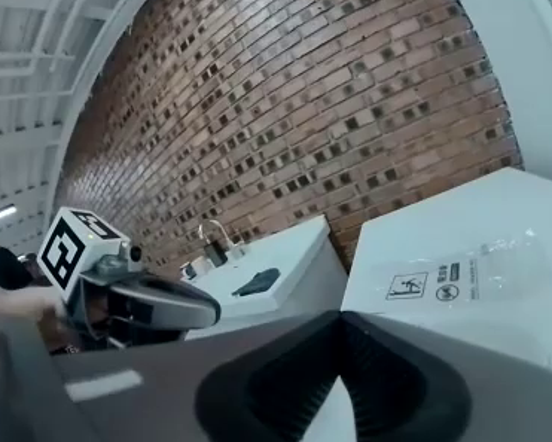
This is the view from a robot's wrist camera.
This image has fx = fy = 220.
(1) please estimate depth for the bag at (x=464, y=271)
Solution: It's roughly 30.6 cm from the lens.
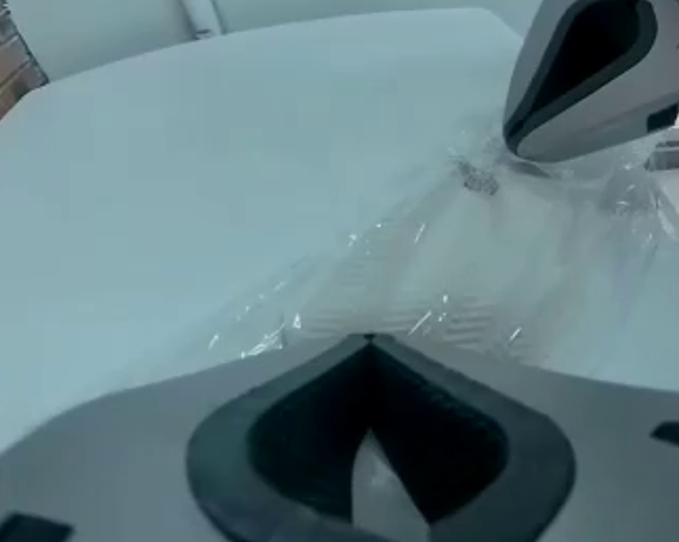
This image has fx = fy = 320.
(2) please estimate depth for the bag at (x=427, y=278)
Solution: It's roughly 15.4 cm from the lens.
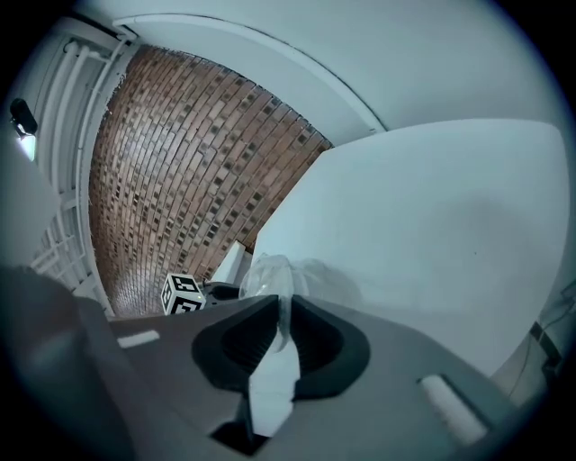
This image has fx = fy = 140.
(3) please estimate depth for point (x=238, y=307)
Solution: It's roughly 7.8 cm from the lens.
